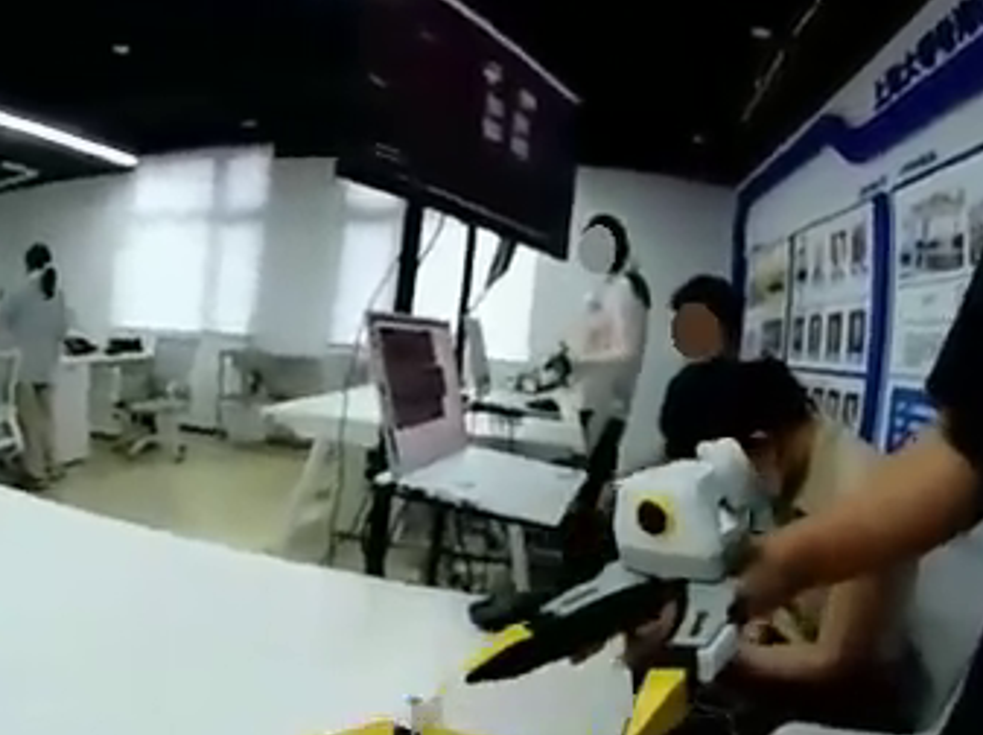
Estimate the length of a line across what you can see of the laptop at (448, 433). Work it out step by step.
Actual span ~ 33.4 cm
Edges: (371, 348), (530, 524)
Apparent span = sqrt((530 - 371)**2 + (524 - 348)**2) = 237 px
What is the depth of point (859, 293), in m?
2.043
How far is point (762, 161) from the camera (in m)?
3.308
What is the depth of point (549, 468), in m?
1.099
